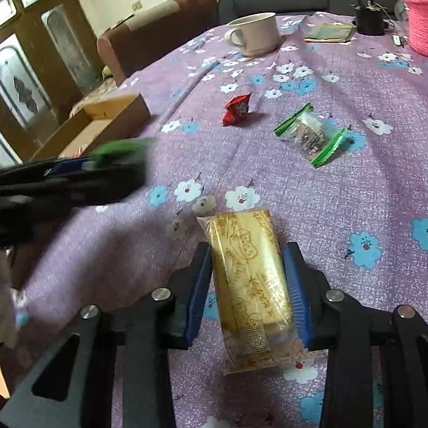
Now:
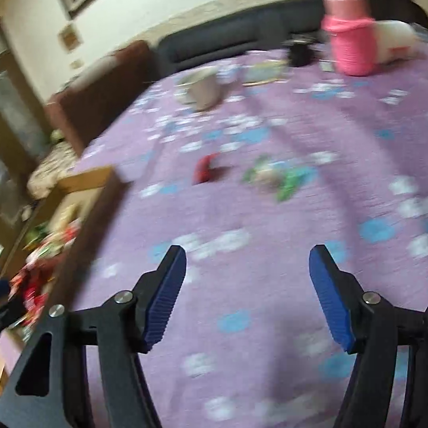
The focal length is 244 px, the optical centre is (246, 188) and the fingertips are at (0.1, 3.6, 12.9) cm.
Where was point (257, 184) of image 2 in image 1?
[289, 139]
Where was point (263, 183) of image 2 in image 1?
[297, 140]
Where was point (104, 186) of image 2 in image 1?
[120, 115]
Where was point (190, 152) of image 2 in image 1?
[225, 93]
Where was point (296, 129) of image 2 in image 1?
[351, 90]
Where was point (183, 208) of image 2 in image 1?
[197, 150]
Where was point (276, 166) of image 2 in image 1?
[318, 123]
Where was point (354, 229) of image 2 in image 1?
[400, 226]
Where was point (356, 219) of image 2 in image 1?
[405, 213]
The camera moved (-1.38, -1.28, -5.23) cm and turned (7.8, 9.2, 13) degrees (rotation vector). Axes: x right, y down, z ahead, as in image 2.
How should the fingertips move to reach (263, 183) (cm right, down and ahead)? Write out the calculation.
Same point in image 1: (297, 140)
Lens distortion: too large to triangulate
Depth by eye ≈ 24.2 cm
Right of the camera = (x − centre x) × depth / focal length = (263 − 246) × 24.2 / 244 = 1.7 cm
Down from the camera = (y − centre y) × depth / focal length = (183 − 188) × 24.2 / 244 = -0.5 cm
Offset = (right, down, depth) − fingertips = (1.7, -0.5, 24.2) − (0.1, 3.6, 12.9) = (1.6, -4.1, 11.3) cm
Would the fingertips close on that exact spot? no
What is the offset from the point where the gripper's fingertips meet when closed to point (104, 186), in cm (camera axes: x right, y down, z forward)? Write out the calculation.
Same point in image 1: (120, 115)
Lens distortion: significant, but it mostly cancels in the depth
Corrected for the turn = (120, 115) rotated by (-7.8, -9.2, -13) degrees = (59, 181)
Parallax in x = 59 − 104 = -45 px
Pixels from centre = 59 − 246 = -187 px
Depth = (focal length × move right − pixels from centre × move ahead) / parallax = (244 × (-1.38) − (-187) × (-5.23)) / (-45) = (-336.72 − 978.01) / (-45) = -1314.73 / (-45) = 29.2 cm
Right of the camera ≈ -19.3 cm
Down from the camera ≈ -0.3 cm
Offset = (right, down, depth) − fingertips = (-19.3, -0.3, 29.2) − (0.1, 3.6, 12.9) = (-19.4, -3.9, 16.3) cm
Would the fingertips close on that exact spot? no
